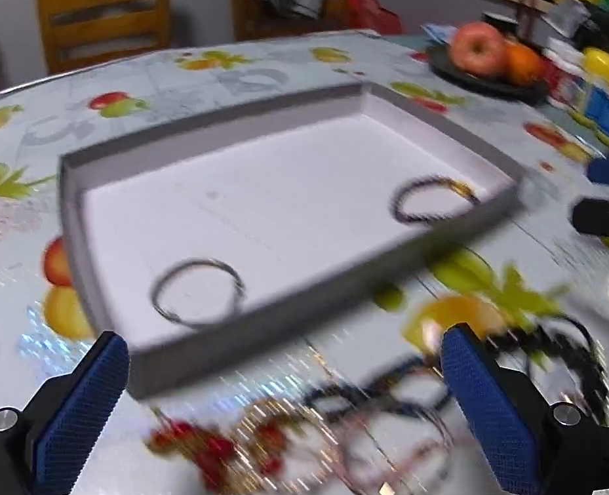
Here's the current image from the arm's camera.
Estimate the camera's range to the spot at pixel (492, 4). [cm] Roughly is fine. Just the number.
94
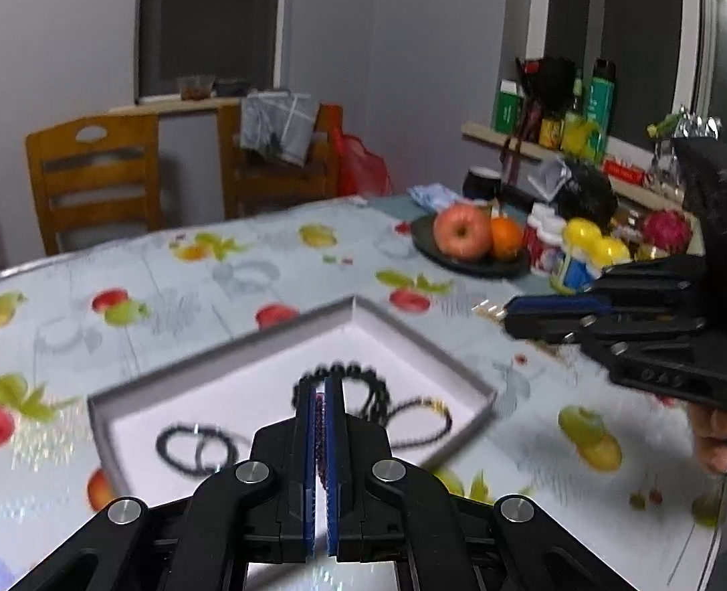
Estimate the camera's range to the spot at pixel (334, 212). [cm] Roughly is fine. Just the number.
76
